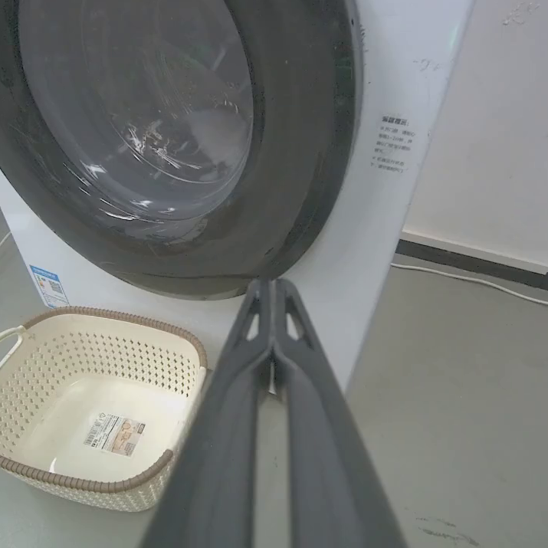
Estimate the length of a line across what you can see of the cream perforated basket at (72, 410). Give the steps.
True span ≈ 25.5 cm
Opposite edges: (42, 488), (111, 311)
Span in pixels = sqrt((111 - 42)^2 + (488 - 311)^2) = 190 px
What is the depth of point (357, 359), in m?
0.50
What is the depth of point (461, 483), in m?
0.56
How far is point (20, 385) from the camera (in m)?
0.57
